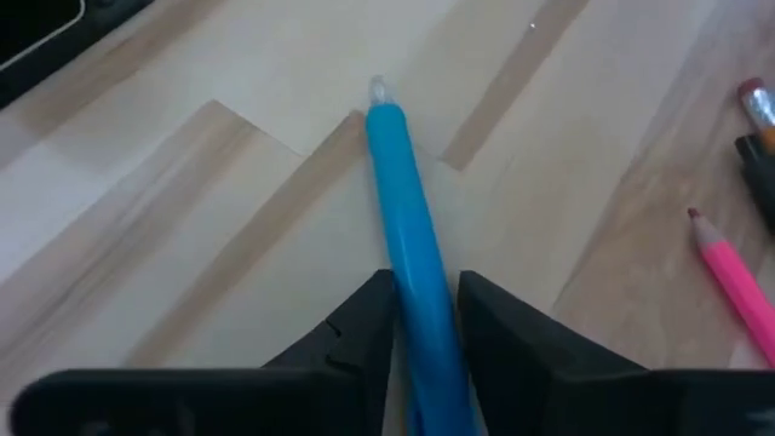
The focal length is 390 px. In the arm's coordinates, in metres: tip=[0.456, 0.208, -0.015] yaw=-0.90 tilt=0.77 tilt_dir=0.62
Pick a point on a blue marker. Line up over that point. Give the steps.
Blue marker: pixel (409, 244)
Spot straight below the gripper: (427, 288)
Offset right in the picture ~ -0.006 m
Offset up in the picture ~ 0.006 m
Picture right, in the arm's axes = (cos(yaw), sin(yaw)) = (cos(-0.90), sin(-0.90)) = (0.622, -0.783)
Picture up, in the arm's axes = (-sin(yaw), cos(yaw)) = (0.783, 0.622)
Move = offset right * picture right + offset up * picture up = -0.006 * (0.622, -0.783) + 0.006 * (0.783, 0.622) = (0.001, 0.008) m
New position = tip + move = (0.456, 0.208) + (0.001, 0.008) = (0.457, 0.216) m
Distance to move = sqrt(0.001**2 + 0.008**2) = 0.008 m
Lined up before the move (within 0.02 m)? 0.008 < 0.02, so yes
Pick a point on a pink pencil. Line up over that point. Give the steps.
Pink pencil: pixel (740, 285)
Spot straight below the gripper: (427, 288)
Offset right in the picture ~ 0.080 m
Offset up in the picture ~ -0.001 m
Picture right, in the arm's axes = (cos(yaw), sin(yaw)) = (cos(-0.90), sin(-0.90)) = (0.622, -0.783)
Picture up, in the arm's axes = (-sin(yaw), cos(yaw)) = (0.783, 0.622)
Move = offset right * picture right + offset up * picture up = 0.080 * (0.622, -0.783) + (-0.001) * (0.783, 0.622) = (0.049, -0.063) m
New position = tip + move = (0.456, 0.208) + (0.049, -0.063) = (0.505, 0.145) m
Distance to move = sqrt(0.049**2 + (-0.063)**2) = 0.080 m
Lined up before the move (within 0.02 m)? 0.080 >= 0.02, so no
